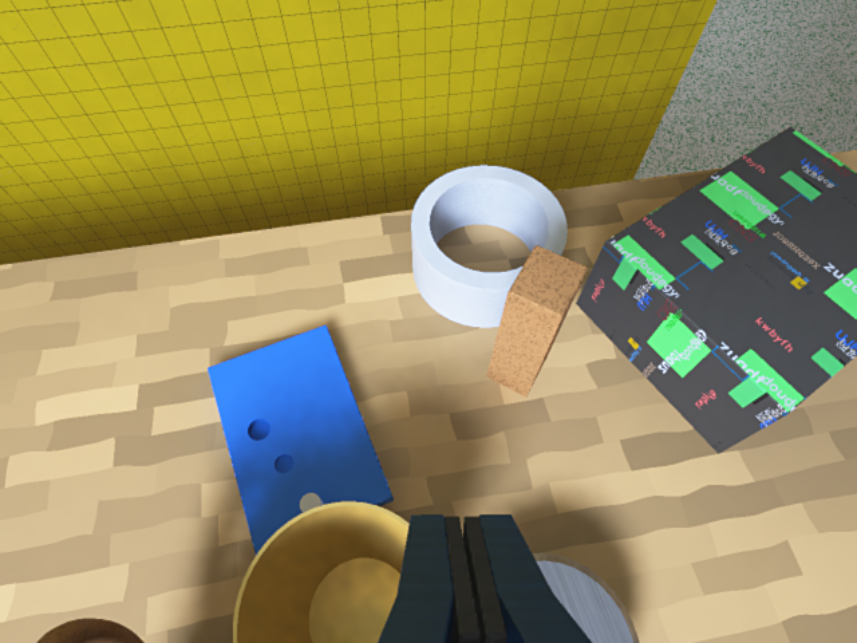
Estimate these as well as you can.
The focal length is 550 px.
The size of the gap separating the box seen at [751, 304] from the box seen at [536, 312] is 0.042 m.
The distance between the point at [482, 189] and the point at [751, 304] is 0.178 m.
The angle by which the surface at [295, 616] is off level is 75°.
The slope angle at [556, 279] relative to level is 0°.
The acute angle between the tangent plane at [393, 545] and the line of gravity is 12°.
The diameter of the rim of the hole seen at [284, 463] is 0.011 m.
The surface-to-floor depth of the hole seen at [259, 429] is 0.006 m.
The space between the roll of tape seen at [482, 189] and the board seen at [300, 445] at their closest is 0.068 m.
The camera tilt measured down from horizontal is 61°.
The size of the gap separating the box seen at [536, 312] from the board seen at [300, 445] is 0.082 m.
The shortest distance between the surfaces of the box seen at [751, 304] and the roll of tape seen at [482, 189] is 0.020 m.
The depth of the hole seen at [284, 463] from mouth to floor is 0.003 m.
